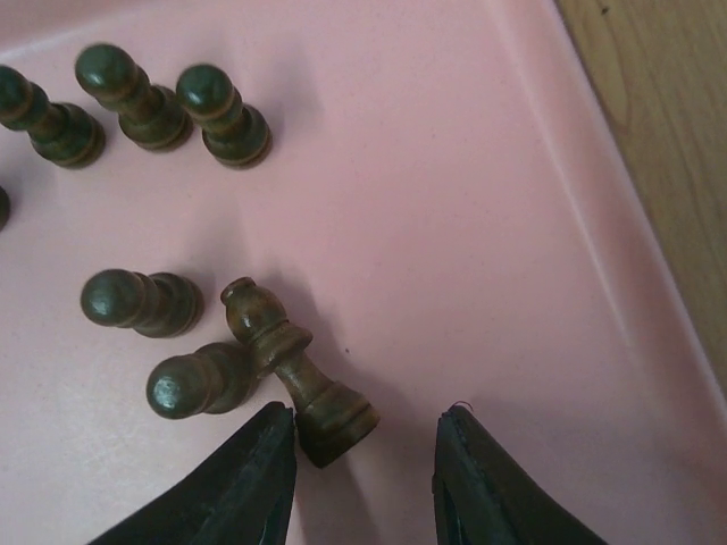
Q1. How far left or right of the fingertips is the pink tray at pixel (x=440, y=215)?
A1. right: 17 millimeters

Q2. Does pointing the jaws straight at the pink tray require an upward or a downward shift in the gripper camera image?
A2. up

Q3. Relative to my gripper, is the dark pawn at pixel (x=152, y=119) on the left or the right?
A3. left

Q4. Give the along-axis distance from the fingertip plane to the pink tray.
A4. 31 millimeters

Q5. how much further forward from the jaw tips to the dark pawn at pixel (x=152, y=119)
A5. 35 millimeters

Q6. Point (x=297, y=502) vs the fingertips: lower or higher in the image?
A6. lower

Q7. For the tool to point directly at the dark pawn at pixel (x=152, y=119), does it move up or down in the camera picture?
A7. up

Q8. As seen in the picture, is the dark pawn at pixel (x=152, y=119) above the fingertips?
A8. yes

